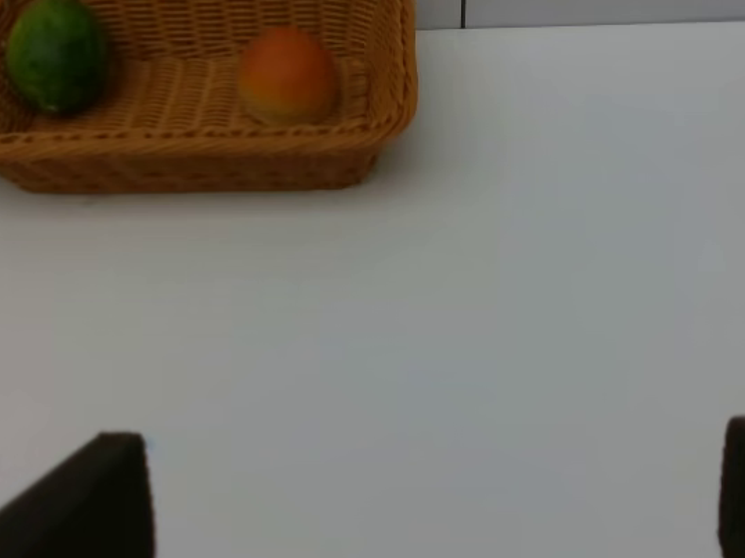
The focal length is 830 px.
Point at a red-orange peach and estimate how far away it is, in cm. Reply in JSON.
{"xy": [287, 75], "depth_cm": 54.4}
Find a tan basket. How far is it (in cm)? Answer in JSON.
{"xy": [175, 159], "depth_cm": 50.4}
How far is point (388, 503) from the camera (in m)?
0.395
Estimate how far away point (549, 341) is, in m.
0.456
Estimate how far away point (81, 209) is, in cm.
53.9
